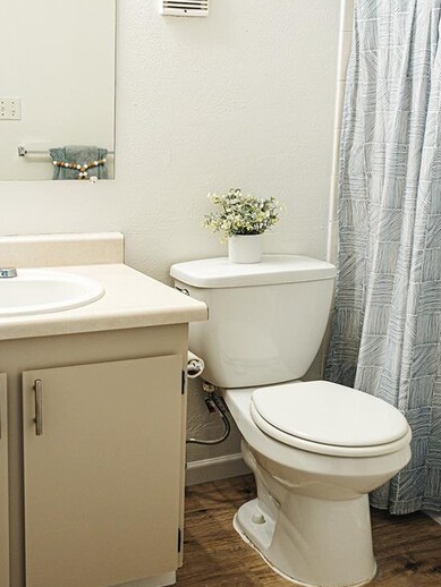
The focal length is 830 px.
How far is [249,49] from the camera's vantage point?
2462 mm

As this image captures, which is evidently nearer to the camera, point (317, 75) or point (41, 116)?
point (41, 116)

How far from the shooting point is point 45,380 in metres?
1.77

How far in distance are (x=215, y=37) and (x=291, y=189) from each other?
54cm

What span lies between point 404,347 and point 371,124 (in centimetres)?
70

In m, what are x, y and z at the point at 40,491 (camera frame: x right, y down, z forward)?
(-0.39, 0.43, 1.82)

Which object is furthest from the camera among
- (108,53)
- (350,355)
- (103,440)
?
(350,355)

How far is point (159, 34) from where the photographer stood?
7.58 ft

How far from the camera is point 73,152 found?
2.25 meters

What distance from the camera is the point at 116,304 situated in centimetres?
187

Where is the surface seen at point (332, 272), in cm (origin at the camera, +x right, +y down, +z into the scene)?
(33, -6, 247)

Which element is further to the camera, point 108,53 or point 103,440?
point 108,53

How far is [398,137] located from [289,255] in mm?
533

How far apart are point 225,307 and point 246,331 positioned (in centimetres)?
10

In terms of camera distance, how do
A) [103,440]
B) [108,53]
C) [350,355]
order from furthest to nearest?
1. [350,355]
2. [108,53]
3. [103,440]

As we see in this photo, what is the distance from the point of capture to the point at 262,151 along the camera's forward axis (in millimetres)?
2553

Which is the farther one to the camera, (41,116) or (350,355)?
(350,355)

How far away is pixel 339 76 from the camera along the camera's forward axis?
2.62m

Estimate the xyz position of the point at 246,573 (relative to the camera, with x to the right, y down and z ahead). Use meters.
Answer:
(0.07, 0.73, 2.21)

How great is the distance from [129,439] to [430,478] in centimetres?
101

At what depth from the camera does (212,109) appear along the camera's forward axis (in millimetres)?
2442

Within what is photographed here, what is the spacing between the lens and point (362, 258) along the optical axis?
261 centimetres

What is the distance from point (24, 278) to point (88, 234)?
31 centimetres
